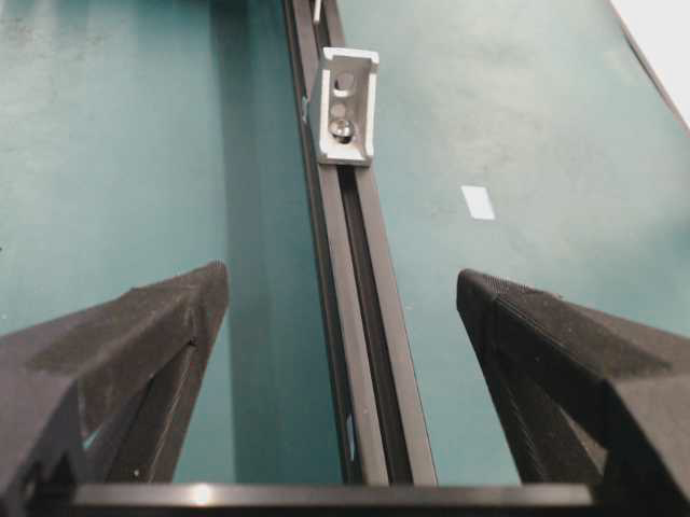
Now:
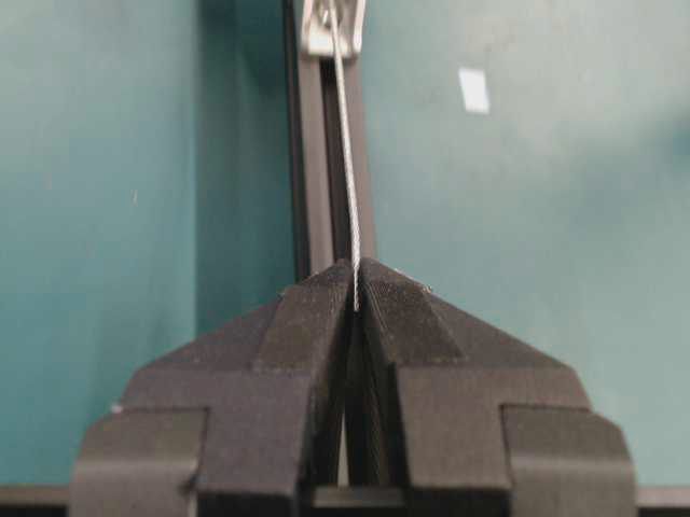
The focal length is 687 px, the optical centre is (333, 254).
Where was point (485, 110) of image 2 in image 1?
[491, 217]
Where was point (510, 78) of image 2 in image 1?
[510, 190]
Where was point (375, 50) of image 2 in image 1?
[383, 172]
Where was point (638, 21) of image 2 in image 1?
[619, 140]
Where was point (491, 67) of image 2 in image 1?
[490, 183]
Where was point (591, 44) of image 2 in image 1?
[580, 160]
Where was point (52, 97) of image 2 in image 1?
[90, 220]
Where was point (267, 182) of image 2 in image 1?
[293, 286]
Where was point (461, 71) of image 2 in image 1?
[464, 186]
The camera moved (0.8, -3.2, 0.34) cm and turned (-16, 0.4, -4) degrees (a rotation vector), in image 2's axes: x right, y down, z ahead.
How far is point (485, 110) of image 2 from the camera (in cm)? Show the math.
Match in image 1: (491, 217)
Lens distortion: small
With the camera's turn undone = (491, 217) rotated by (16, -0.4, 4) degrees = (504, 29)
Shift in y = 29 - 110 = -81 px
Pixels from centre = 29 - 254 = -225 px
Depth = (focal length × move down - pixels from centre × move ahead) / shift = (687 × (-3.2) - (-225) × 0.34) / (-81) = (-2198.4 - (-76.5)) / (-81) = -2121.9 / (-81) = 26.2 cm
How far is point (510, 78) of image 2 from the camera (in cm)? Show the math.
Match in image 1: (510, 190)
Lens distortion: small
With the camera's turn undone = (510, 190) rotated by (16, -0.4, 4) degrees = (528, 0)
Shift in y = 0 - 78 = -78 px
Pixels from centre = 0 - 254 = -254 px
Depth = (focal length × move down - pixels from centre × move ahead) / shift = (687 × (-3.2) - (-254) × 0.34) / (-78) = (-2198.4 - (-86.36)) / (-78) = -2112.04 / (-78) = 27.1 cm
